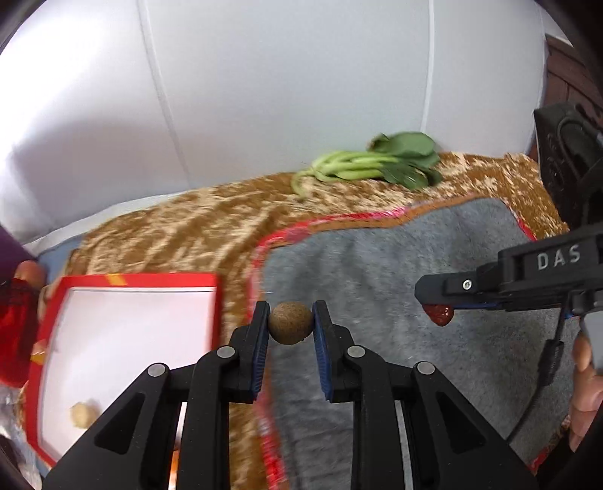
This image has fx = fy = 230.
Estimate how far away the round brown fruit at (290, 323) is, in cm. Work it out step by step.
Physical span ≈ 2.1 cm
Edges: (290, 301), (290, 345)
Apparent span = 345 - 301 = 44 px
Distance from the camera = focal length · physical span / apparent span = 230 · 2.1 / 44 = 11.0 cm
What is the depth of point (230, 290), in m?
0.221
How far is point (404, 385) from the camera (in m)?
0.062
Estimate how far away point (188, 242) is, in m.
0.266
